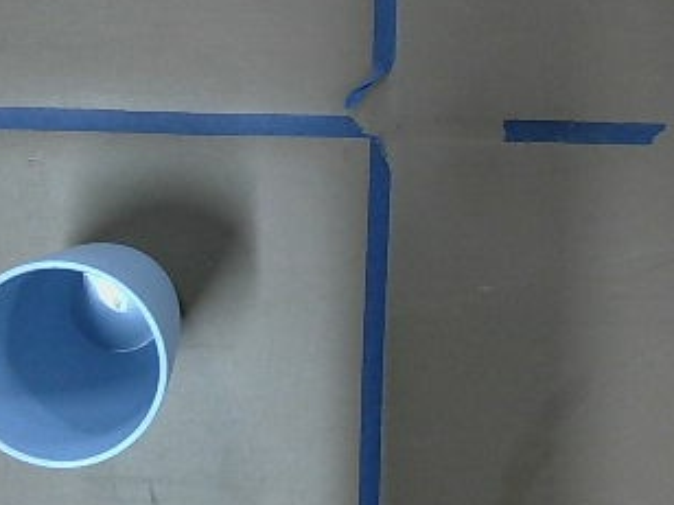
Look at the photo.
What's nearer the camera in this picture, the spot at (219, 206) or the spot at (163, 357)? The spot at (163, 357).
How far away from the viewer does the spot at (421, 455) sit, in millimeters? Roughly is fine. 492mm.
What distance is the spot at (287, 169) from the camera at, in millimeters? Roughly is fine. 466mm.
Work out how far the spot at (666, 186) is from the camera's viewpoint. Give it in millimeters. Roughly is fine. 467mm.
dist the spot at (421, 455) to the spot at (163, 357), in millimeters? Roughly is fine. 164mm.
